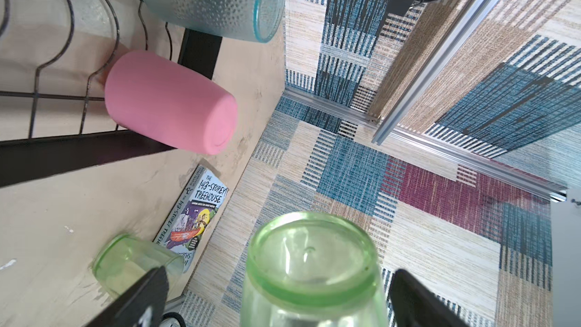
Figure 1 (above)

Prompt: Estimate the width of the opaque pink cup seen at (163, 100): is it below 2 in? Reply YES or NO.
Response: NO

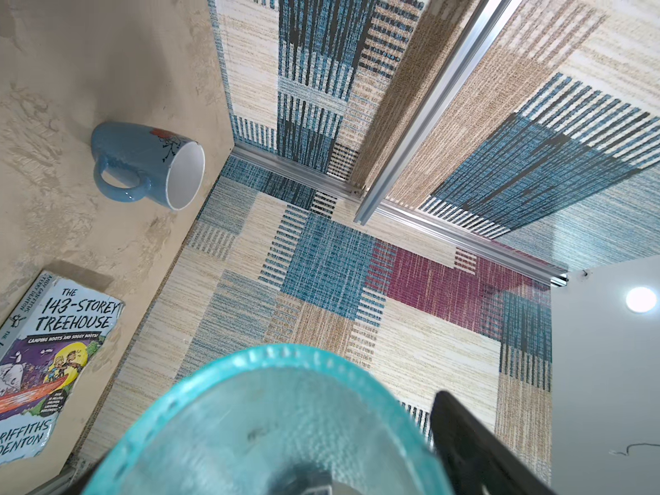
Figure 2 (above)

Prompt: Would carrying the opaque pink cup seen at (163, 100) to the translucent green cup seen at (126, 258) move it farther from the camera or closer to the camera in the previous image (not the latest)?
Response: farther

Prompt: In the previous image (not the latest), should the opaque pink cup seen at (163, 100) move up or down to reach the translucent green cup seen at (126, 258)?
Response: down

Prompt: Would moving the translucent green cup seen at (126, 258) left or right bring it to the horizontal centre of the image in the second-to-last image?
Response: right

